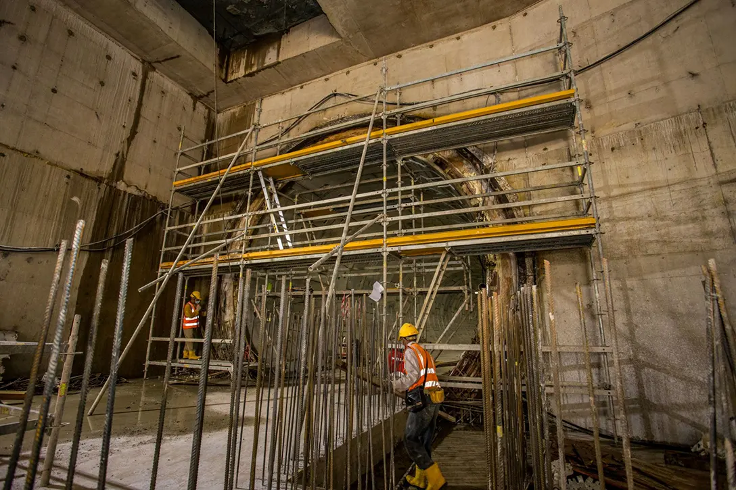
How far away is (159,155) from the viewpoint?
8.91 meters

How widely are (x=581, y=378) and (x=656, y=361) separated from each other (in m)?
0.90

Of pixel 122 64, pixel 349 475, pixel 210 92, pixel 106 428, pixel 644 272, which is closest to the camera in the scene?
pixel 106 428

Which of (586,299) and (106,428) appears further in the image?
(586,299)

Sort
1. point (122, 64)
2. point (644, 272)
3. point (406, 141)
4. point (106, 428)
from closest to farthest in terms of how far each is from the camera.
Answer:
point (106, 428) → point (644, 272) → point (406, 141) → point (122, 64)

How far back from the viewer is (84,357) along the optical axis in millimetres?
7359

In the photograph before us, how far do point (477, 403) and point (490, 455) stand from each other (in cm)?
334

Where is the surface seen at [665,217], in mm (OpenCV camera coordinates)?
(3989, -371, 5094)

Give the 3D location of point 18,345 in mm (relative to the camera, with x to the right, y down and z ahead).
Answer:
(-2904, 838, 3162)

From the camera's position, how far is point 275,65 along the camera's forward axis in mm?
8594

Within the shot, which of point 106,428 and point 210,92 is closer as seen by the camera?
point 106,428

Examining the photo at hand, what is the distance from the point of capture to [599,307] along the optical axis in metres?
5.18

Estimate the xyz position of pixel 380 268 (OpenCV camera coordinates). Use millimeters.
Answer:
(357, 675, 10844)

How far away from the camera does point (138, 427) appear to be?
4.32 m

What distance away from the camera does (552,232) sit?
193 inches

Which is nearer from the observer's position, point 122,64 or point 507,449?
point 507,449

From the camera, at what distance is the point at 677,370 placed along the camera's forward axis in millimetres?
4727

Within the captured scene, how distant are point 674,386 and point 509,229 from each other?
2758 millimetres

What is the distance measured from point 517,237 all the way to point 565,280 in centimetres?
123

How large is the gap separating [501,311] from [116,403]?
5541mm

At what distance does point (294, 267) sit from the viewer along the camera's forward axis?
7.60 meters

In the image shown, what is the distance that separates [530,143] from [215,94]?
697cm

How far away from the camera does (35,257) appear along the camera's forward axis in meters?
6.62
